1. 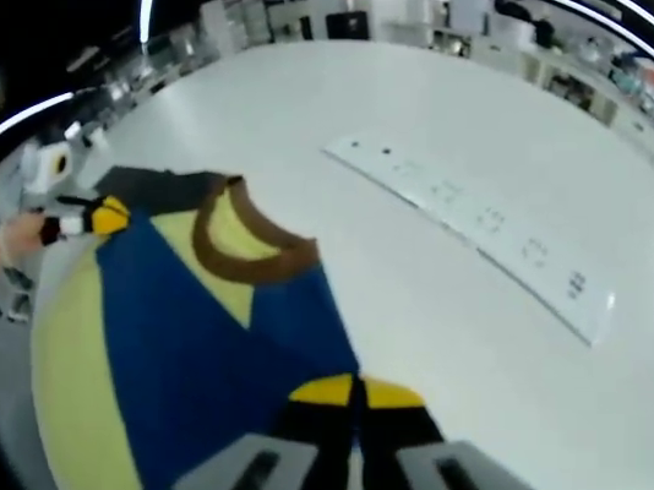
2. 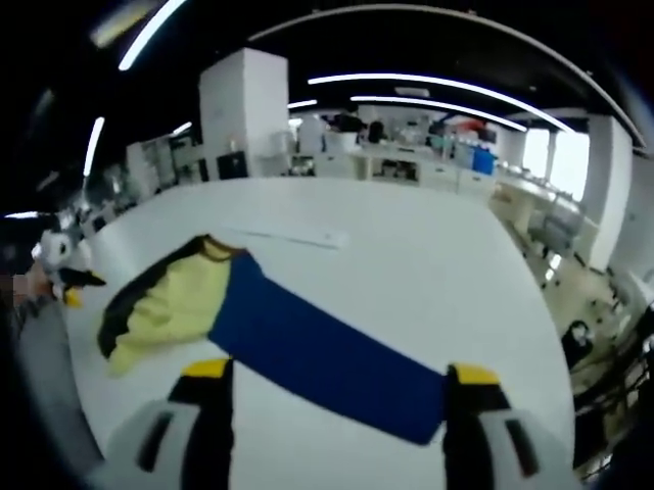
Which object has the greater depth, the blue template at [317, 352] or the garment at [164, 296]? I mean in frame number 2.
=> the garment
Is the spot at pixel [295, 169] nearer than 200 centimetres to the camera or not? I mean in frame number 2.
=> no
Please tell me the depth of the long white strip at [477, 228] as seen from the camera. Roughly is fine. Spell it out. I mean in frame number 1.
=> seventeen centimetres
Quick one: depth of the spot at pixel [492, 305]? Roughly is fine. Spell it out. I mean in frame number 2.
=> twenty-eight centimetres
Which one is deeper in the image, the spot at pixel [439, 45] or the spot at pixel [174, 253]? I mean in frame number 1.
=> the spot at pixel [439, 45]
